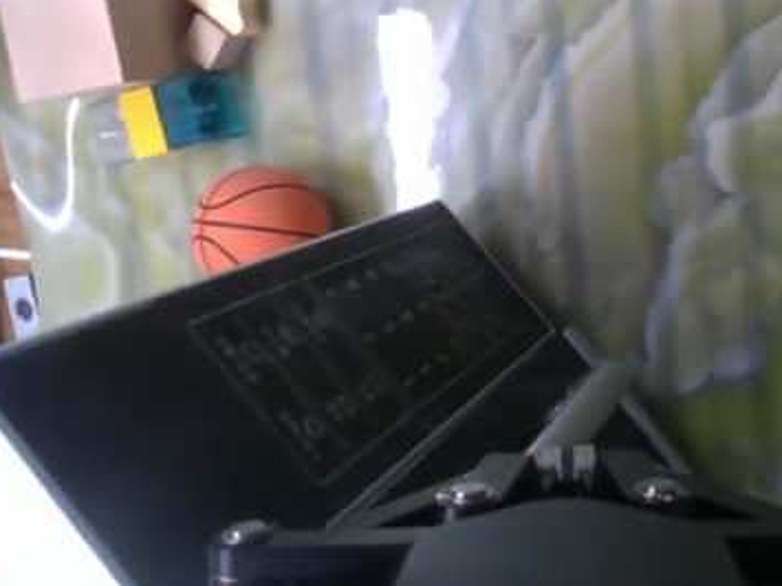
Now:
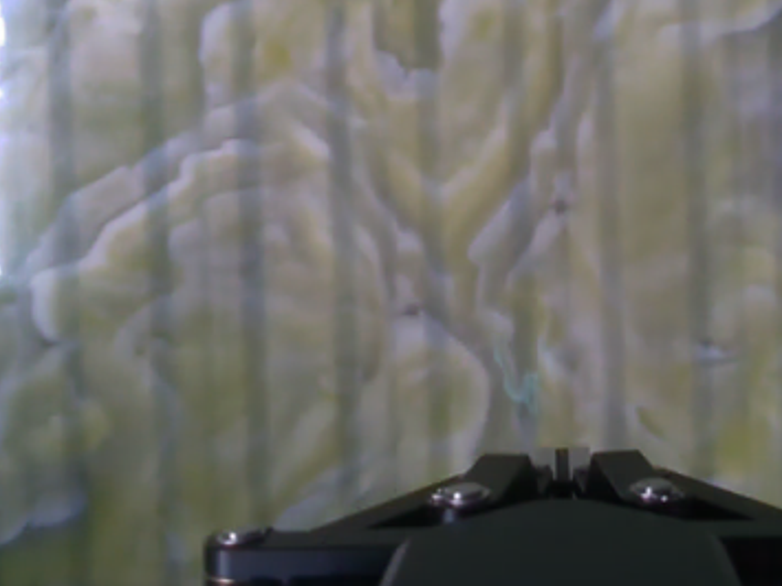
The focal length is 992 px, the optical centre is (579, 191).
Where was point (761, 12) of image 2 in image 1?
out of view
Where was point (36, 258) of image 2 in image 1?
[709, 107]
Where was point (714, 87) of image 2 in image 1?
out of view
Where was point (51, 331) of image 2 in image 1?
[727, 182]
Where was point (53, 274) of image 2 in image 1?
[727, 123]
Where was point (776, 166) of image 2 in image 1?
out of view
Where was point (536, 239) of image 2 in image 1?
out of view
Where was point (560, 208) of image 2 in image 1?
out of view
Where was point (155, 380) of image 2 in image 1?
out of view
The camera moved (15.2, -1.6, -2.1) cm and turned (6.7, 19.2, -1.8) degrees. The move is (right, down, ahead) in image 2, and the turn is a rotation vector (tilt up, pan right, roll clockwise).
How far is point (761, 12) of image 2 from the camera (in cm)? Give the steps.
In image 1: out of view, so can't triangulate
Estimated depth ≈ 45.0 cm
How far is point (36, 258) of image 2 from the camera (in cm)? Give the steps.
In image 1: (709, 107)
Lens distortion: small
Without the rotation = (709, 107) rotated by (-6.7, -19.2, 1.8) degrees = (373, 223)
Shift in x = 373 - 36 = 337 px
Pixels from centre = 373 - 579 = -206 px
Depth = (focal length · move right - pixels from centre · move ahead) / shift = (992 · 15.2 - (-206) · (-2.1)) / 337 = (15078.4 - 432.6) / 337 = 14645.8 / 337 = 43.5 cm
